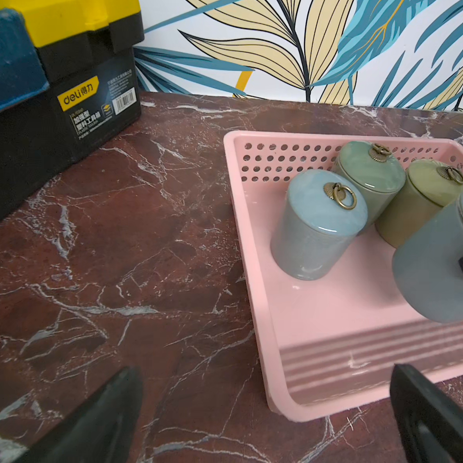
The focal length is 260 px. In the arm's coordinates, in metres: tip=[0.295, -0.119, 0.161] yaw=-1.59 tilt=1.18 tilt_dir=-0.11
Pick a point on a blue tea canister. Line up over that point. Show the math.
Blue tea canister: pixel (325, 216)
Going straight down, the gripper lands at: (223, 422)
Offset right in the image ≈ 0.066 m
Offset up in the image ≈ 0.133 m
Image right, in the arm's axes = (cos(yaw), sin(yaw)) = (cos(-1.59), sin(-1.59)) = (-0.019, -1.000)
Image up, in the arm's axes = (-sin(yaw), cos(yaw)) = (1.000, -0.019)
Move = offset right × image right + offset up × image up = 0.066 × (-0.019, -1.000) + 0.133 × (1.000, -0.019) = (0.132, -0.069) m
Goal = tip + move = (0.295, -0.119) + (0.132, -0.069) = (0.427, -0.188) m
Length of the move = √(0.132² + (-0.069)²) = 0.149 m
Lined up before the move (within 0.02 m)? 0.149 ≥ 0.02, so no
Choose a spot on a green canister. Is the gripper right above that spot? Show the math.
Green canister: pixel (434, 185)
Going straight down, the gripper lands at: (223, 422)
Offset right in the image ≈ 0.202 m
Offset up in the image ≈ 0.197 m
Image right, in the arm's axes = (cos(yaw), sin(yaw)) = (cos(-1.59), sin(-1.59)) = (-0.019, -1.000)
Image up, in the arm's axes = (-sin(yaw), cos(yaw)) = (1.000, -0.019)
Move = offset right × image right + offset up × image up = 0.202 × (-0.019, -1.000) + 0.197 × (1.000, -0.019) = (0.193, -0.206) m
Goal = tip + move = (0.295, -0.119) + (0.193, -0.206) = (0.488, -0.325) m
Length of the move = √(0.193² + (-0.206)²) = 0.282 m
Lined up (within 0.02 m)? 0.282 ≥ 0.02, so no
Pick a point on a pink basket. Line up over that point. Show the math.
Pink basket: pixel (338, 327)
Going straight down, the gripper lands at: (223, 422)
Offset right in the image ≈ 0.110 m
Offset up in the image ≈ 0.077 m
Image right, in the arm's axes = (cos(yaw), sin(yaw)) = (cos(-1.59), sin(-1.59)) = (-0.019, -1.000)
Image up, in the arm's axes = (-sin(yaw), cos(yaw)) = (1.000, -0.019)
Move = offset right × image right + offset up × image up = 0.110 × (-0.019, -1.000) + 0.077 × (1.000, -0.019) = (0.075, -0.111) m
Goal = tip + move = (0.295, -0.119) + (0.075, -0.111) = (0.370, -0.230) m
Length of the move = √(0.075² + (-0.111)²) = 0.134 m
Lined up before the move (within 0.02 m)? 0.134 ≥ 0.02, so no
